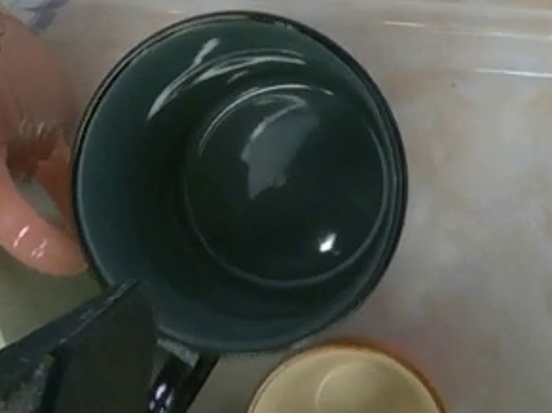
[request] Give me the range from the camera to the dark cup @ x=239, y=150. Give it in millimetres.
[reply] About 295 millimetres
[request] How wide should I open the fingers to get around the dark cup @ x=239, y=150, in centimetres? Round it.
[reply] About 9 centimetres
